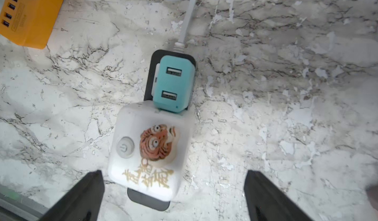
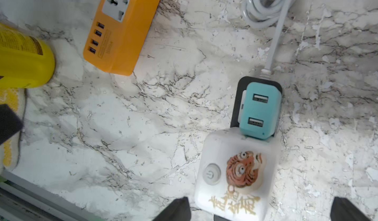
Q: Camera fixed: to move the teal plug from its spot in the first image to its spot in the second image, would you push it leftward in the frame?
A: no
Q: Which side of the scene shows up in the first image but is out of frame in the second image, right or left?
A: right
